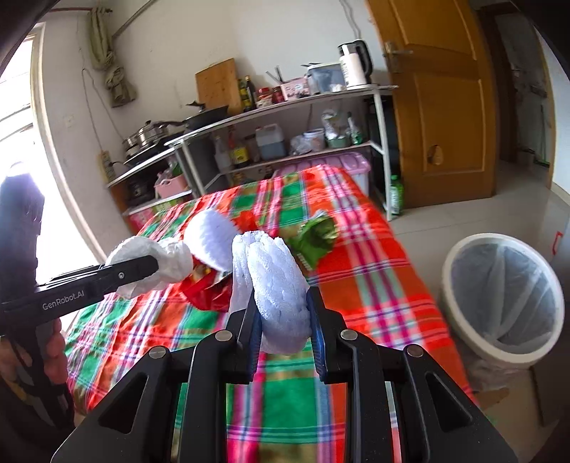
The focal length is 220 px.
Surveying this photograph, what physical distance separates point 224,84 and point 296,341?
152.7 cm

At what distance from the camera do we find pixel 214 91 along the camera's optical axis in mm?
1160

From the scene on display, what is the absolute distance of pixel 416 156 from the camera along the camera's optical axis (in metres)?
1.008

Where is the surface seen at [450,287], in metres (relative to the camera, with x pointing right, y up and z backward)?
(0.218, -0.063, -0.221)

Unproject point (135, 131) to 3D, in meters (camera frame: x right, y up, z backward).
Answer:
(-1.220, 0.892, -1.339)

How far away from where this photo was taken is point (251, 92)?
1161 millimetres

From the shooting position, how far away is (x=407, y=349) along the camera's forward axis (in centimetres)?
6.5

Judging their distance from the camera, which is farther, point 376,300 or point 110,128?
point 110,128

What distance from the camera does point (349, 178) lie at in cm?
46.0

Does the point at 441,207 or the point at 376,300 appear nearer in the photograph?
the point at 376,300

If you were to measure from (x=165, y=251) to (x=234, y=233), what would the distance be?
79mm

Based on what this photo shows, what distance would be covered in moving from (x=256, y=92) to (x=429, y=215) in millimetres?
1315

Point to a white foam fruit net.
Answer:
(274, 281)

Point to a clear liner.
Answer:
(502, 296)

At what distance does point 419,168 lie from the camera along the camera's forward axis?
104.0 cm

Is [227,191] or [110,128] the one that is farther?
[110,128]

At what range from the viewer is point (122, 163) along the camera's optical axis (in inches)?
48.85

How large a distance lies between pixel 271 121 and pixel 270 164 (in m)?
0.292

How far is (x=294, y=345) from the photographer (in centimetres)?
9.9
